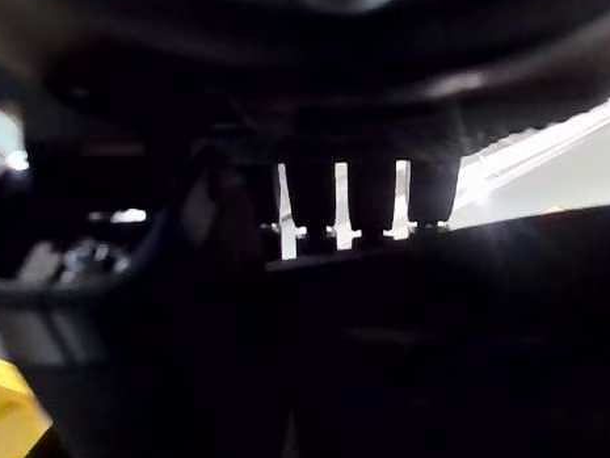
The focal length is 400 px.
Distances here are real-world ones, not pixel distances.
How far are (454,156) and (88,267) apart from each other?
64mm

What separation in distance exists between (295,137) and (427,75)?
0.068ft

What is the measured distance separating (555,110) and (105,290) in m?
0.07

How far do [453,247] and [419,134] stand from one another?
0.98 inches

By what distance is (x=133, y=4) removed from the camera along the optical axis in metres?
0.05

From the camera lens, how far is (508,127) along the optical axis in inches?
2.49

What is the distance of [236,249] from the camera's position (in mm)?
61

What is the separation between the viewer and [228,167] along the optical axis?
5.9cm

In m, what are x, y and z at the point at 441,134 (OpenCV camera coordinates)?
(0.022, -0.015, 0.064)

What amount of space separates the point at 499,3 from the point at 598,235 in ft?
0.17

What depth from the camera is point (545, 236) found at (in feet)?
0.25

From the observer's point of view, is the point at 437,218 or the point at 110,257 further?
the point at 437,218

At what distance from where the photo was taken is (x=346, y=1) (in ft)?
0.16

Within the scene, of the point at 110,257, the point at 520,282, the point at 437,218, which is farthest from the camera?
the point at 437,218

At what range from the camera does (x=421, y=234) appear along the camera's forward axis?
0.09m

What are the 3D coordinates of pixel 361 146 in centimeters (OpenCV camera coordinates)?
(0.9, -1.4, 6.5)

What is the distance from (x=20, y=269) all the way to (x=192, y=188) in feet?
0.07

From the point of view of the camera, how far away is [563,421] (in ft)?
0.23

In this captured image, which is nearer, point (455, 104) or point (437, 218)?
point (455, 104)

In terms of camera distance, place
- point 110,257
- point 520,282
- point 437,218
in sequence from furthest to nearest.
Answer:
point 437,218
point 520,282
point 110,257

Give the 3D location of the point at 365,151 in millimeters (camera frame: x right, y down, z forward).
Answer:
(10, -13, 67)

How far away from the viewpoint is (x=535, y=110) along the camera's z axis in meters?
0.06
